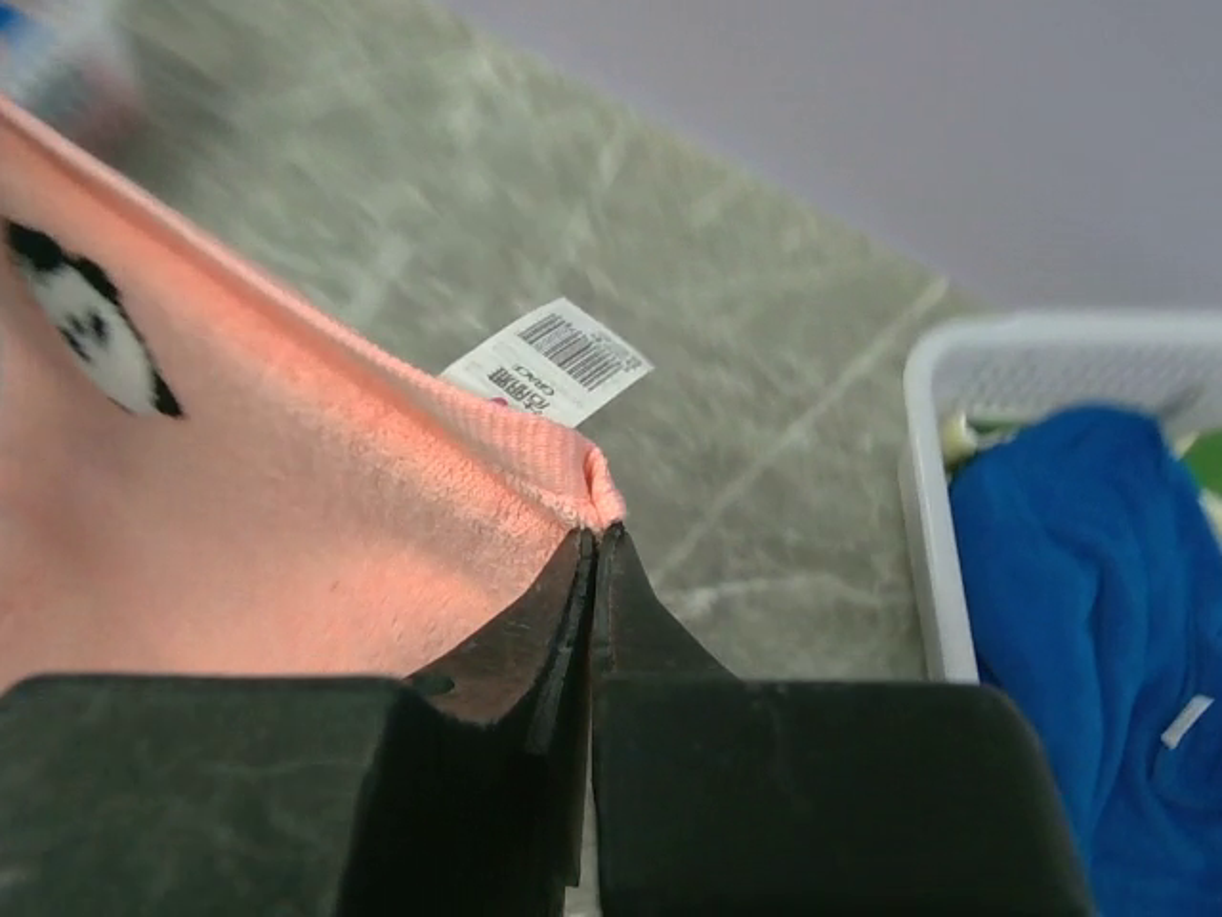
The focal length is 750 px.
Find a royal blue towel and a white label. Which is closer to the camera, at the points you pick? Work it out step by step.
Royal blue towel: at (1089, 549), depth ≈ 38.0 cm
White label: at (554, 363), depth ≈ 46.0 cm
Compare the depths: 38.0 < 46.0
Closer: royal blue towel
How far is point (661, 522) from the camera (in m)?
0.43
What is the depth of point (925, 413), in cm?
35.4
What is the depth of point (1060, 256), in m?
0.45
